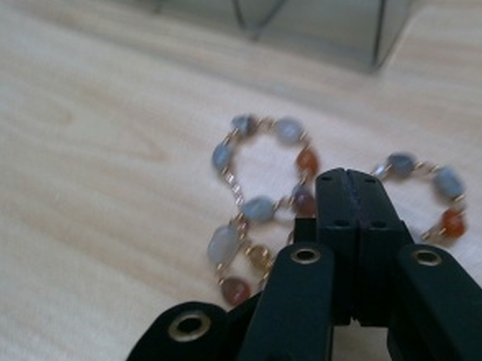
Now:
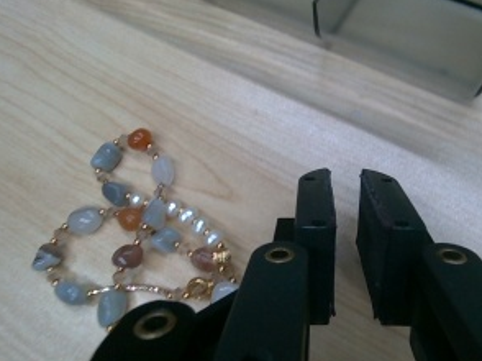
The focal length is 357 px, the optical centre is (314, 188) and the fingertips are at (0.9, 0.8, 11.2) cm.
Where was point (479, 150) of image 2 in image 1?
[384, 107]
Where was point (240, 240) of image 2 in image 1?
[163, 196]
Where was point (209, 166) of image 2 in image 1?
[144, 134]
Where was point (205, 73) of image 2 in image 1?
[147, 65]
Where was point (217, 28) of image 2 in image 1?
[160, 34]
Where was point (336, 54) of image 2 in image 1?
[263, 48]
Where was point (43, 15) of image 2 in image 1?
[2, 28]
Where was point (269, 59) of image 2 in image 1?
[204, 53]
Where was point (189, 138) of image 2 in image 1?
[128, 113]
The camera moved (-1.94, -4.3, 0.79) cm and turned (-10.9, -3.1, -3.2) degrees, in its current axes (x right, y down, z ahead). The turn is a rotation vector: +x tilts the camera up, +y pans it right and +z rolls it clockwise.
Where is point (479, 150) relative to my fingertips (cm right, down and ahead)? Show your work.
Match in image 1: (384, 107)
Lens distortion: small
Corrected for the turn = (384, 107) rotated by (10.9, 3.1, 3.2) degrees = (416, 35)
Disparity in y = 35 − 150 = -115 px
Pixels from centre = 35 − 188 = -153 px
Depth = (focal length × move down − pixels from centre × move ahead) / disparity = (357 × (-4.3) − (-153) × 0.79) / (-115) = (-1535.1 − (-120.87)) / (-115) = -1414.23 / (-115) = 12.3 cm
Right of the camera = (x − centre x) × depth / focal length = (479 − 314) × 12.3 / 357 = 5.7 cm
Down from the camera = (y − centre y) × depth / focal length = (150 − 188) × 12.3 / 357 = -1.3 cm
From the fingertips = (right, down, depth) − fingertips = (5.7, -1.3, 12.3) − (0.9, 0.8, 11.2) = (4.8, -2.1, 1.1) cm
Would the fingertips close on that exact spot? no
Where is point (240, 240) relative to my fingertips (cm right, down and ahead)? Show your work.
Match in image 1: (163, 196)
Lens distortion: small
Corrected for the turn = (163, 196) rotated by (10.9, 3.1, 3.2) degrees = (185, 120)
Disparity in y = 120 − 240 = -120 px
Pixels from centre = 120 − 188 = -68 px
Depth = (focal length × move down − pixels from centre × move ahead) / disparity = (357 × (-4.3) − (-68) × 0.79) / (-120) = (-1535.1 − (-53.72)) / (-120) = -1481.38 / (-120) = 12.3 cm
Right of the camera = (x − centre x) × depth / focal length = (240 − 314) × 12.3 / 357 = -2.5 cm
Down from the camera = (y − centre y) × depth / focal length = (240 − 188) × 12.3 / 357 = 1.8 cm
From the fingertips = (right, down, depth) − fingertips = (-2.5, 1.8, 12.3) − (0.9, 0.8, 11.2) = (-3.4, 1.0, 1.1) cm
Would the fingertips close on that exact spot? maybe
